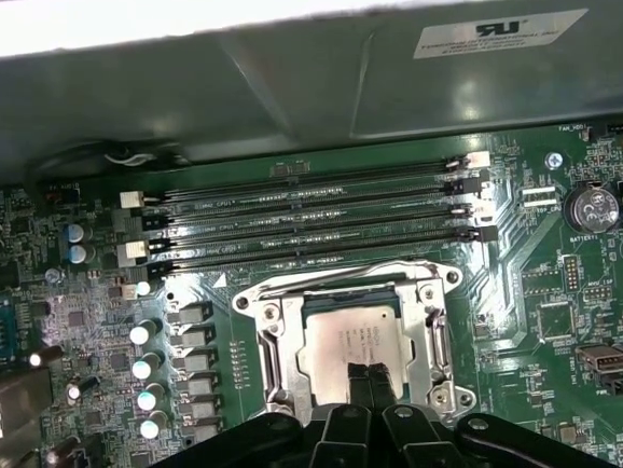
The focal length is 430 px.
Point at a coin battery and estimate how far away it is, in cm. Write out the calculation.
Pixel: (592, 209)
Endpoints: (564, 209), (620, 209)
Apparent size = 620 − 564 = 56 px
True size ≈ 2.4 cm
Depth = focal length × true size / apparent size = 430 × 2.4 / 56 = 18.4 cm
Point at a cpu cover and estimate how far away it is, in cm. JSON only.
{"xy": [355, 341], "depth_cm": 18.3}
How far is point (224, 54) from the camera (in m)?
0.082
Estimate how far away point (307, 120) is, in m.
0.143
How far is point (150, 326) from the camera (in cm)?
18.6
